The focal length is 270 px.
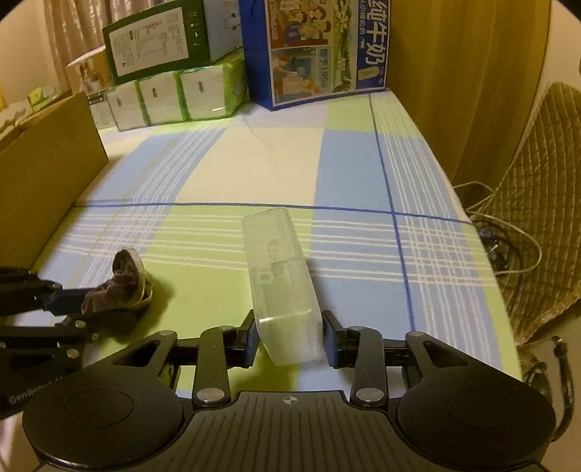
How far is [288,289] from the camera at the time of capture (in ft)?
0.404

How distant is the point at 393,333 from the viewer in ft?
0.557

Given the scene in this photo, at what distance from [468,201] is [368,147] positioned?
62.1 centimetres

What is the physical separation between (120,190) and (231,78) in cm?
24.5

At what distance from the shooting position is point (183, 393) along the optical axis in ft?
0.456

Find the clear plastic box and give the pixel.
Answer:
[280,279]

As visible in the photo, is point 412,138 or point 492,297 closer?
point 492,297

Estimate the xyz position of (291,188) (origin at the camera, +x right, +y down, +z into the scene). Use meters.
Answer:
(0.001, -0.064, 0.274)

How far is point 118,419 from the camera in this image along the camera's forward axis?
1.62 inches

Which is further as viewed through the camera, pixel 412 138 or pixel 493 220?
pixel 493 220

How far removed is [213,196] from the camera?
27.2 centimetres

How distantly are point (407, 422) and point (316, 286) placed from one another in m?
0.153

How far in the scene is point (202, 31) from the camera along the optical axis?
29.3 centimetres

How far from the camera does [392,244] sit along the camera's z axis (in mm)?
222

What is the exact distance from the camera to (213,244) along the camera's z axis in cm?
22.8

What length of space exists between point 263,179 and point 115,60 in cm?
38.3

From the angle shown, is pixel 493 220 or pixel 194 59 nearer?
pixel 194 59

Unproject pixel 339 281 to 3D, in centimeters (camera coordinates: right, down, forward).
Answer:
(3.7, 2.3, 20.0)
